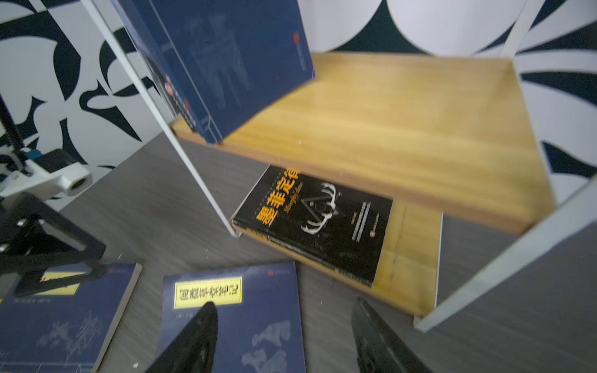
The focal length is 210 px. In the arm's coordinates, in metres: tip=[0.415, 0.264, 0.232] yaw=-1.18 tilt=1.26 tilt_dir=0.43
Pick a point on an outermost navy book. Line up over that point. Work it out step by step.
Outermost navy book: at (253, 294)
Going straight down, the gripper lands at: (283, 309)
Gap right in the image ≈ -0.069 m
Gap up in the image ≈ 0.079 m
Image right, in the arm's axes = (cos(yaw), sin(yaw)) = (cos(-1.18), sin(-1.18)) = (0.381, -0.925)
Image up, in the arm's axes = (-sin(yaw), cos(yaw)) = (0.925, 0.381)
Move = gap right · image right + gap up · image up = -0.069 · (0.381, -0.925) + 0.079 · (0.925, 0.381) = (0.047, 0.094) m
New position = tip + move = (0.415, 0.264) + (0.047, 0.094) = (0.462, 0.358) m
Length of the move = √(0.047² + 0.094²) = 0.105 m
Already lined up (within 0.02 m)? 0.105 ≥ 0.02, so no
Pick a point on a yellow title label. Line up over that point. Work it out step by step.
Yellow title label: at (218, 290)
Going straight down, the gripper lands at: (283, 309)
Gap right in the image ≈ -0.118 m
Gap up in the image ≈ 0.084 m
Image right, in the arm's axes = (cos(yaw), sin(yaw)) = (cos(-1.18), sin(-1.18)) = (0.381, -0.925)
Image up, in the arm's axes = (-sin(yaw), cos(yaw)) = (0.925, 0.381)
Move = gap right · image right + gap up · image up = -0.118 · (0.381, -0.925) + 0.084 · (0.925, 0.381) = (0.033, 0.141) m
New position = tip + move = (0.415, 0.264) + (0.033, 0.141) = (0.448, 0.405) m
Length of the move = √(0.033² + 0.141²) = 0.145 m
Already lined up (within 0.02 m)? 0.145 ≥ 0.02, so no
